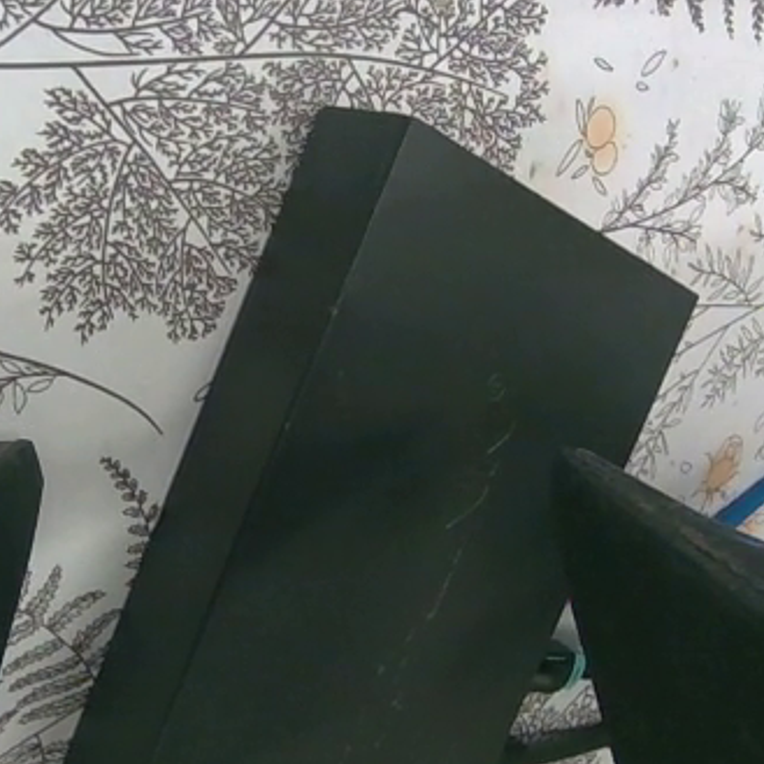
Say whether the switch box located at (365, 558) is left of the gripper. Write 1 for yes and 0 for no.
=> 0
